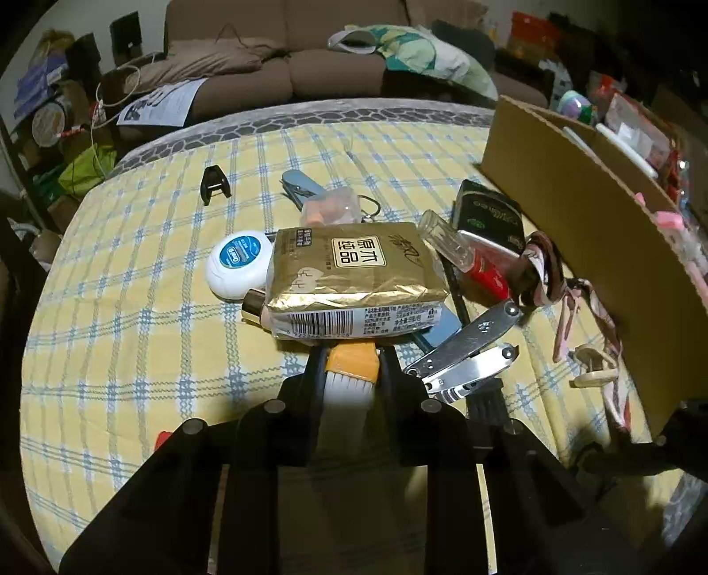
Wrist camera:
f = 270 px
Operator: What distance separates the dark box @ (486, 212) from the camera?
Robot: Approx. 0.16 m.
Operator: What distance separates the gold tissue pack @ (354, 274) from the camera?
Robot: Approx. 0.11 m.
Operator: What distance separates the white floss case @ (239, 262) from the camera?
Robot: Approx. 0.14 m.
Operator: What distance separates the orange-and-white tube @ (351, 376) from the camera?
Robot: Approx. 0.10 m.
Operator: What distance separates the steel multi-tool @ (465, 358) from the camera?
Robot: Approx. 0.12 m.
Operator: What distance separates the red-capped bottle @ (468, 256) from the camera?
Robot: Approx. 0.14 m.
